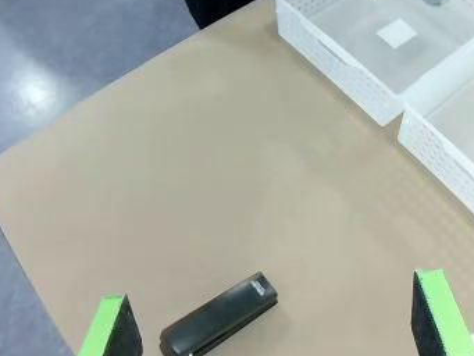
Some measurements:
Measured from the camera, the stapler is 17.0 inches away.
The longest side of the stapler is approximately 4.6 inches.
